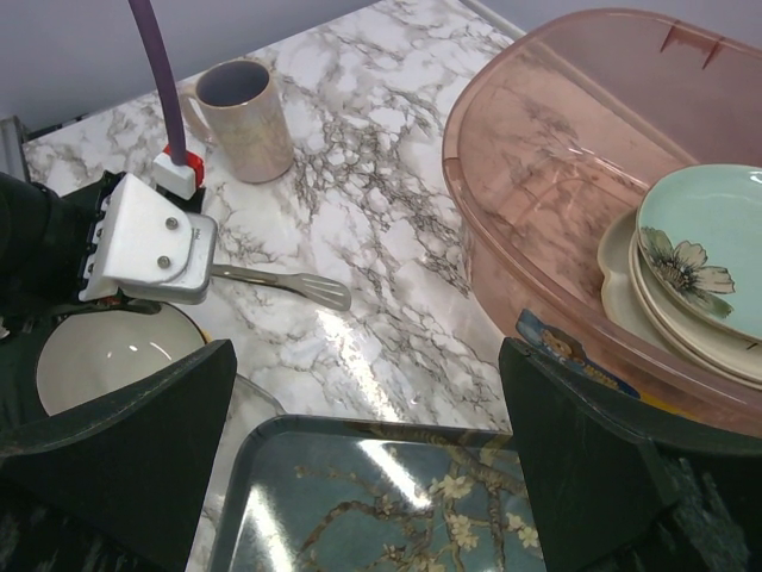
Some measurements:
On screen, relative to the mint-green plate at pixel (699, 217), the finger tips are lower.
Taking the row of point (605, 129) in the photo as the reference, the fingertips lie below it.
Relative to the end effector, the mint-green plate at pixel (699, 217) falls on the right.
